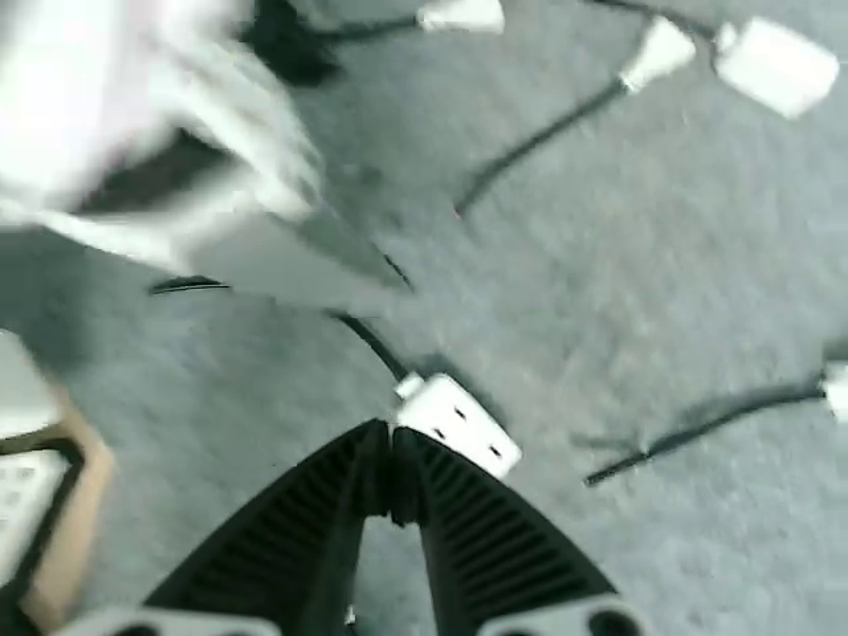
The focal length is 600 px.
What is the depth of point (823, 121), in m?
0.315
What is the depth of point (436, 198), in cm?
28.0
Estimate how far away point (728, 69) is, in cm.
30.7
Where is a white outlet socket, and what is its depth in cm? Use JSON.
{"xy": [457, 425], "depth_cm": 24.4}
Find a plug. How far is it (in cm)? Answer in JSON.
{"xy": [659, 51], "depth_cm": 29.5}
